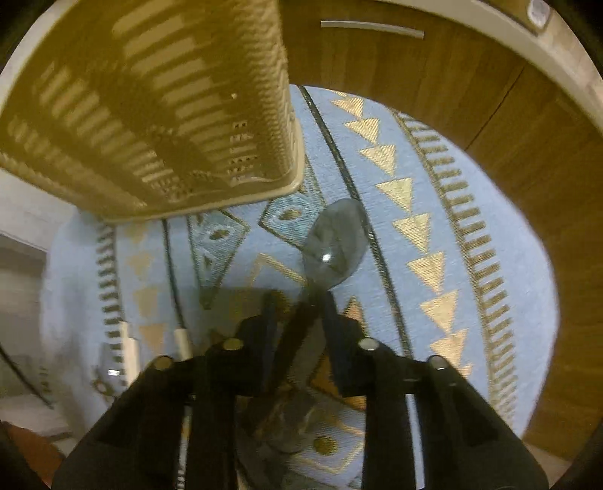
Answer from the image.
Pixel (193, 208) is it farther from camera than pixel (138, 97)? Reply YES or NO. YES
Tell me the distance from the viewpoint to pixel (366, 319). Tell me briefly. 5.0 in from the camera.
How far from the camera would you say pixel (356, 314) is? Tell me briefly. Somewhere near 5.1 in.
